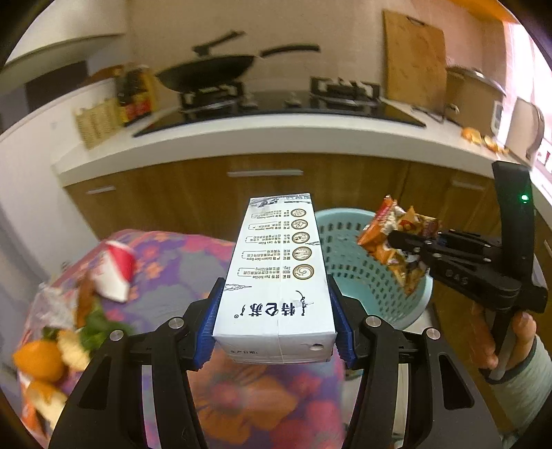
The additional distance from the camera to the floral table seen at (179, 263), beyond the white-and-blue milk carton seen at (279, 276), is 15.6cm.
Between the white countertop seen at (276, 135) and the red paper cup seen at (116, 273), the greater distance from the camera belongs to the white countertop.
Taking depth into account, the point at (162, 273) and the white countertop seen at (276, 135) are 28.0cm apart.
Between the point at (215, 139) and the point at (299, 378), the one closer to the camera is the point at (299, 378).
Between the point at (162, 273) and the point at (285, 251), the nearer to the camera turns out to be the point at (285, 251).
